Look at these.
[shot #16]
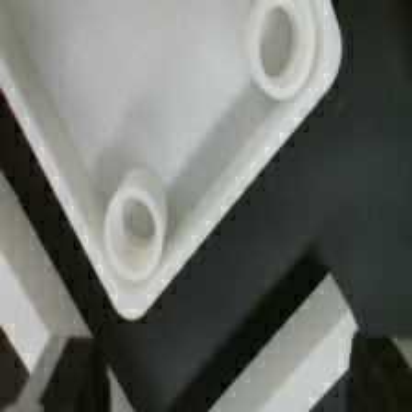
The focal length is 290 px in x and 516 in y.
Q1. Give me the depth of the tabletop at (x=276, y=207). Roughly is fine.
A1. 20 cm.

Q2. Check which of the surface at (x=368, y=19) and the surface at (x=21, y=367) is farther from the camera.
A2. The surface at (x=21, y=367).

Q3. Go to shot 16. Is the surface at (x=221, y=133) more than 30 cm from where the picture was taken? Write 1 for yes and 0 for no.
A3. 0

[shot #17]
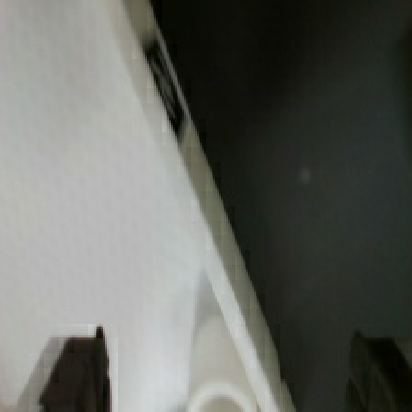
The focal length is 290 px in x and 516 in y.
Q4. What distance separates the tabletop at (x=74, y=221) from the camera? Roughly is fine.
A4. 14 cm.

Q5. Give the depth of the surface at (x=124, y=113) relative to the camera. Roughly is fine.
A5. 13 cm.

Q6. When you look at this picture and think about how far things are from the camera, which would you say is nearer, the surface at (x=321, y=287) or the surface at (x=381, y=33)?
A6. The surface at (x=381, y=33).

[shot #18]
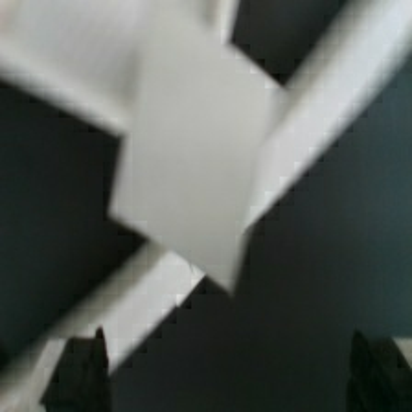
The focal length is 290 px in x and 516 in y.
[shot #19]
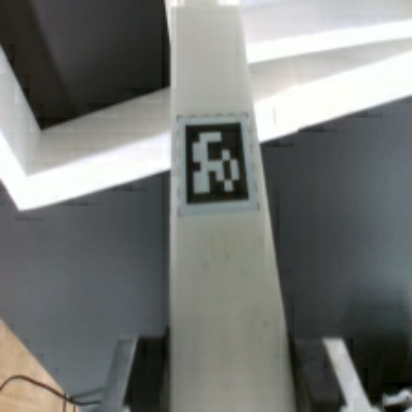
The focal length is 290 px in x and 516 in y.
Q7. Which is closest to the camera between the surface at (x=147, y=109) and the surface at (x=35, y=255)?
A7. The surface at (x=147, y=109).

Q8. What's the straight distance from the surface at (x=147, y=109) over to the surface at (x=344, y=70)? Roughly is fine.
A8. 14 cm.

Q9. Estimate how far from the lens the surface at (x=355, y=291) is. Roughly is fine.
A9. 35 cm.

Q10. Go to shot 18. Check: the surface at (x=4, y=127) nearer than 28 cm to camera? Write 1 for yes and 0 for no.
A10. 1

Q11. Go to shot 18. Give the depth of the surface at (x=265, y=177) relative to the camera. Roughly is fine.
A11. 18 cm.

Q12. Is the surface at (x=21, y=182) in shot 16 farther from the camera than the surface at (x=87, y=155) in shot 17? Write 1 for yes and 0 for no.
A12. 1

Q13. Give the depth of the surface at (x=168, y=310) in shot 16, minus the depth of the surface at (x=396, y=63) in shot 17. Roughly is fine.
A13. 8 cm.

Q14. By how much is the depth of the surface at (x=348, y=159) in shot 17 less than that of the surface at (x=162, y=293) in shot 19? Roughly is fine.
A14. 22 cm.

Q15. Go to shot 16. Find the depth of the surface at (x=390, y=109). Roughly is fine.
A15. 19 cm.

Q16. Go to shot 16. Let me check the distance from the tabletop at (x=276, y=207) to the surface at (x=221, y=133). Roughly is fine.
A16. 5 cm.

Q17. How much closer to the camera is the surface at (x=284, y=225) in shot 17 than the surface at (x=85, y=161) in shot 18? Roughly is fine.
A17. 4 cm.

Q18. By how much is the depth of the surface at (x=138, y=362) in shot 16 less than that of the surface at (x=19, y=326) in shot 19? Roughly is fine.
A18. 17 cm.

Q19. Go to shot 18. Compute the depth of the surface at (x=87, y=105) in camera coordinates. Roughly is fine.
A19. 17 cm.

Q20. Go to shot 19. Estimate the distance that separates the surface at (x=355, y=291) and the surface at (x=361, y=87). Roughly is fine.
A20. 21 cm.

